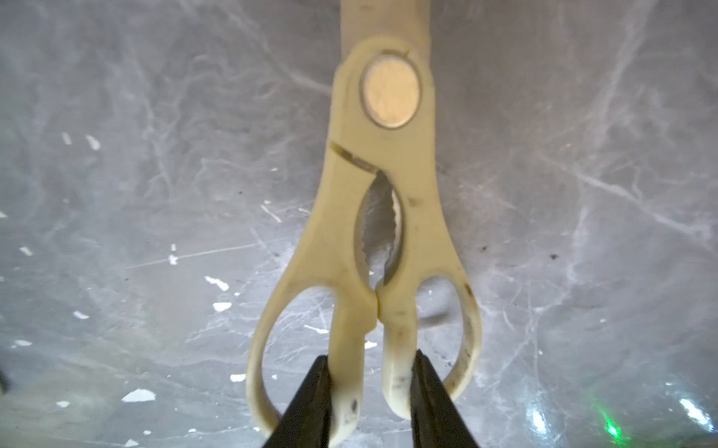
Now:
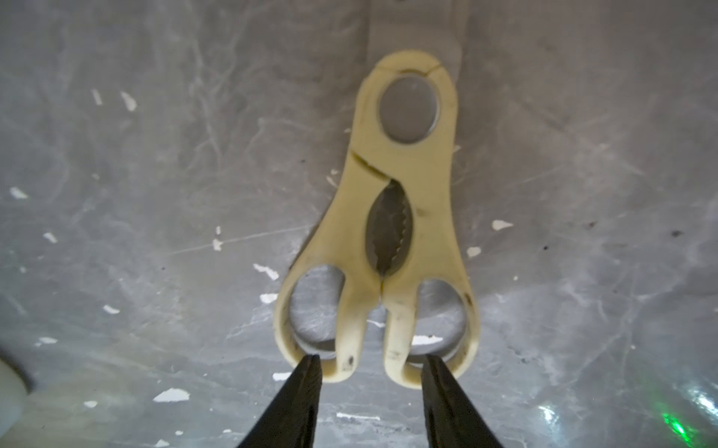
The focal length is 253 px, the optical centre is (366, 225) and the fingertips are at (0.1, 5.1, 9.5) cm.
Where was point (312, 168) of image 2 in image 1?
[248, 198]
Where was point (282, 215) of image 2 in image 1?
[227, 236]
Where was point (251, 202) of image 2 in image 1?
[200, 225]
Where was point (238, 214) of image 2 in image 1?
[189, 234]
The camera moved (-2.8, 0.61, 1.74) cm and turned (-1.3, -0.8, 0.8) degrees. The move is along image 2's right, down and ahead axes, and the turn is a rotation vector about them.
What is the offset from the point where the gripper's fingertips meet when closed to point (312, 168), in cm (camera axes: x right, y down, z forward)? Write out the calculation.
Match in image 1: (248, 198)
Lens distortion: small
With the camera's turn undone = (248, 198) rotated by (1.3, 0.8, -0.8) degrees = (252, 194)
Parallax in x = 252 - 312 = -60 px
Pixels from centre = 252 - 366 = -114 px
Depth = (focal length × move right - pixels from centre × move ahead) / parallax = (253 × (-2.8) - (-114) × 1.74) / (-60) = (-708.4 - (-198.36)) / (-60) = -510.04 / (-60) = 8.5 cm
Right of the camera = (x - centre x) × depth / focal length = (312 - 366) × 8.5 / 253 = -1.8 cm
Down from the camera = (y - centre y) × depth / focal length = (168 - 225) × 8.5 / 253 = -1.9 cm
Offset = (right, down, depth) - fingertips = (-1.8, -1.9, 8.5) - (0.1, 5.1, 9.5) = (-1.9, -7.0, -1.0) cm
Between the fingers? no
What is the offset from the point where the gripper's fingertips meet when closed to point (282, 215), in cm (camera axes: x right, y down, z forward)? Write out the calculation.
Match in image 1: (227, 236)
Lens distortion: small
With the camera's turn undone = (227, 236) rotated by (1.3, 0.8, -0.8) degrees = (232, 232)
Parallax in x = 232 - 282 = -50 px
Pixels from centre = 232 - 366 = -134 px
Depth = (focal length × move right - pixels from centre × move ahead) / parallax = (253 × (-2.8) - (-134) × 1.74) / (-50) = (-708.4 - (-233.16)) / (-50) = -475.24 / (-50) = 9.5 cm
Right of the camera = (x - centre x) × depth / focal length = (282 - 366) × 9.5 / 253 = -3.2 cm
Down from the camera = (y - centre y) × depth / focal length = (215 - 225) × 9.5 / 253 = -0.4 cm
Offset = (right, down, depth) - fingertips = (-3.2, -0.4, 9.5) - (0.1, 5.1, 9.5) = (-3.3, -5.5, 0.0) cm
Between the fingers? no
